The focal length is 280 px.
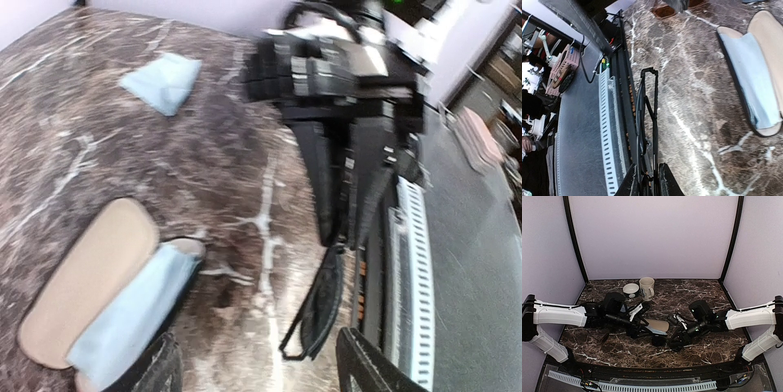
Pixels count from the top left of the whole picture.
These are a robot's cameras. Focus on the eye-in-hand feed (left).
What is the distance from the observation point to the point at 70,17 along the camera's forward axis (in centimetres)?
45.4

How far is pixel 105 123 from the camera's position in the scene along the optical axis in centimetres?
31.3

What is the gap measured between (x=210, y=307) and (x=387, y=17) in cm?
27.7

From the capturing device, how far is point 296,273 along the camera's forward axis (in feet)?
0.89

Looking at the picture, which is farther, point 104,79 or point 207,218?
point 104,79

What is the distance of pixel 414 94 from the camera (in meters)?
0.13

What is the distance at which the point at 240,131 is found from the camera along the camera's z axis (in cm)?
36.1

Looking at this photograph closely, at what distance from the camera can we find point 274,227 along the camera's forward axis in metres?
0.29

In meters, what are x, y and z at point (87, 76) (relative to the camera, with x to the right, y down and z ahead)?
(-0.258, -0.187, 0.354)

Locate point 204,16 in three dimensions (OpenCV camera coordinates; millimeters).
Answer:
(-117, -424, 559)

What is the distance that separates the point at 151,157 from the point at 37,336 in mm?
220

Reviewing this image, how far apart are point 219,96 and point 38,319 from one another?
35.7 centimetres

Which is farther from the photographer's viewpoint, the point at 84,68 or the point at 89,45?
the point at 89,45

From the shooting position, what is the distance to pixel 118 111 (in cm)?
32.9

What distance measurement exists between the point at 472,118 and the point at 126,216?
73.1 cm

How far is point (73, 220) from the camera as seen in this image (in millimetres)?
238

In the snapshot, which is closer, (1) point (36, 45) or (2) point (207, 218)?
(2) point (207, 218)
